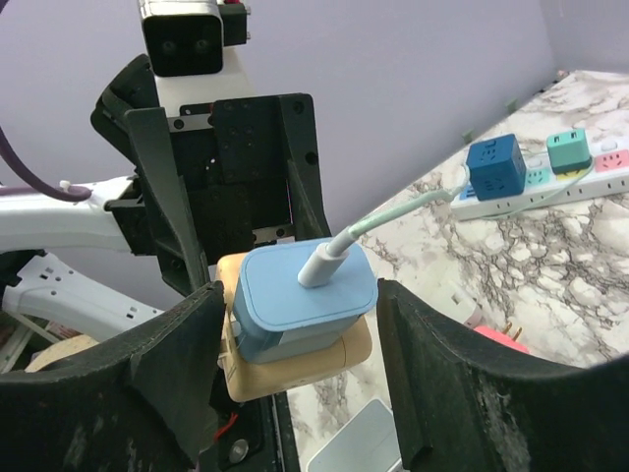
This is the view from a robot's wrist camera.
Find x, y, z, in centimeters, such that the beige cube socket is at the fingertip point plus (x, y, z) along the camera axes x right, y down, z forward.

(-1.9, 3.3, -0.8)

